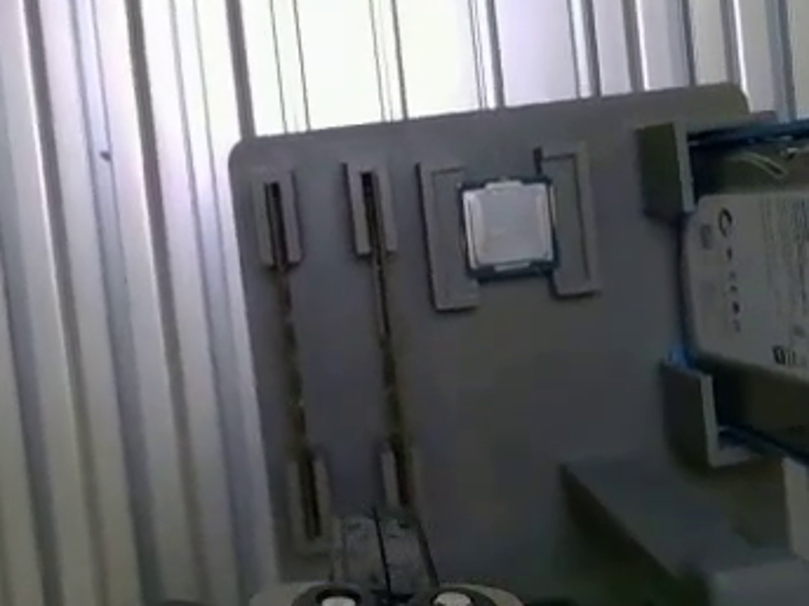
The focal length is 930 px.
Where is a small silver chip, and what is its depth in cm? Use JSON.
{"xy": [506, 214], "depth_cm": 35.3}
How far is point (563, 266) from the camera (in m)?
0.36
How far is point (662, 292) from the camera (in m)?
0.37
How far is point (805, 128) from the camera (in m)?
0.28
